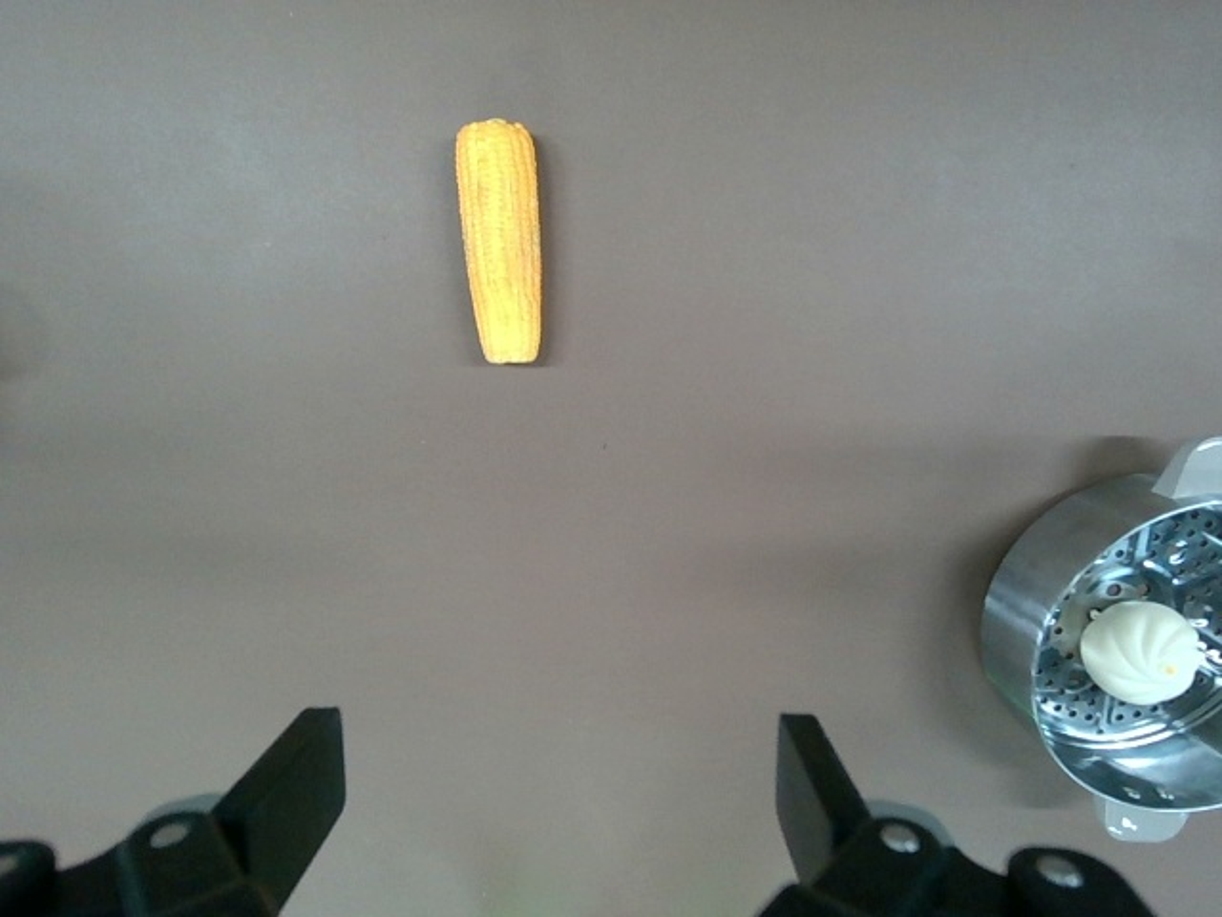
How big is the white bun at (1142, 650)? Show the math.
True size ≈ 7.9 cm
Endpoints: (1104, 689), (1179, 613)
Size in the image = √((1179 - 1104)² + (689 - 613)²) = 107 px
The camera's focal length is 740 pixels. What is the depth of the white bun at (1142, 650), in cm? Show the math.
Depth = focal length · true size / size in the image = 740 · 7.9 / 107 = 54.6 cm
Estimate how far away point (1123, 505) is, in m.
0.515
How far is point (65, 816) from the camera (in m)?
0.623
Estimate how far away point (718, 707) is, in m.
0.603
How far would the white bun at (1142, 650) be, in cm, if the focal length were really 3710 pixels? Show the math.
Depth = focal length · true size / size in the image = 3710 · 7.9 / 107 = 273.9 cm
